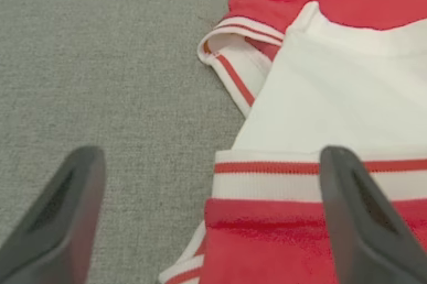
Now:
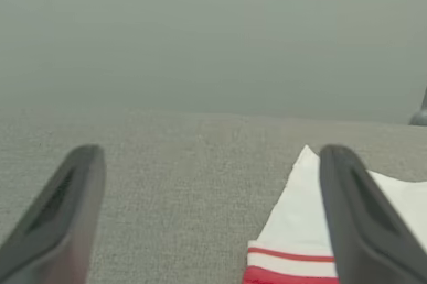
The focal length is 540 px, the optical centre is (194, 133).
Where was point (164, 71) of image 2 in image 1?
out of view
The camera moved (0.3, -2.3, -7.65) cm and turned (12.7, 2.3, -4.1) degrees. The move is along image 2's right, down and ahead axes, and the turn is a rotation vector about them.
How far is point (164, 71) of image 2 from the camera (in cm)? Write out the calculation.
Match in image 1: out of view, so can't triangulate
Estimated depth ≈ 79.0 cm
